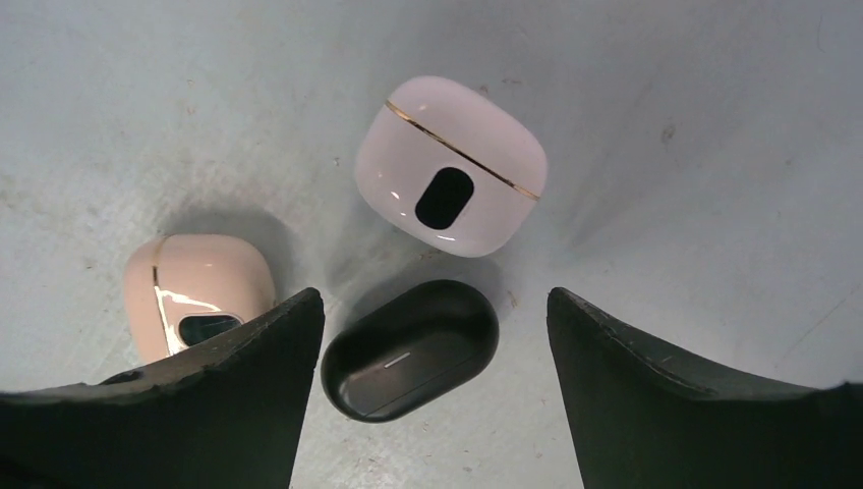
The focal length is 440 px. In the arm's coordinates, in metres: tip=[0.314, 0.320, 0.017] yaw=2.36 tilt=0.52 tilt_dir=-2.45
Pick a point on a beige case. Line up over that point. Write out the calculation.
Beige case: pixel (195, 274)
Going straight down, the gripper lands at: (433, 297)
Gap right in the picture: about -0.070 m
Gap up in the picture: about 0.018 m
Picture right, in the arm's axes = (cos(yaw), sin(yaw)) = (cos(2.36), sin(2.36)) = (-0.710, 0.704)
Picture up, in the arm's axes = (-sin(yaw), cos(yaw)) = (-0.704, -0.710)
Move = gap right * picture right + gap up * picture up = -0.070 * (-0.710, 0.704) + 0.018 * (-0.704, -0.710) = (0.037, -0.062) m
Goal = tip + move = (0.314, 0.320) + (0.037, -0.062) = (0.351, 0.258) m
Length of the move = sqrt(0.037^2 + (-0.062)^2) = 0.072 m
Already lined up (within 0.02 m)? 0.072 >= 0.02, so no
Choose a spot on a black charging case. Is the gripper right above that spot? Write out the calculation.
Black charging case: pixel (420, 345)
Going straight down, the gripper lands at: (433, 297)
Gap right in the picture: about -0.004 m
Gap up in the picture: about -0.011 m
Picture right, in the arm's axes = (cos(yaw), sin(yaw)) = (cos(2.36), sin(2.36)) = (-0.710, 0.704)
Picture up, in the arm's axes = (-sin(yaw), cos(yaw)) = (-0.704, -0.710)
Move = gap right * picture right + gap up * picture up = -0.004 * (-0.710, 0.704) + (-0.011) * (-0.704, -0.710) = (0.011, 0.005) m
Goal = tip + move = (0.314, 0.320) + (0.011, 0.005) = (0.325, 0.325) m
Length of the move = sqrt(0.011^2 + 0.005^2) = 0.012 m
Lined up (within 0.02 m)? 0.012 < 0.02, so yes
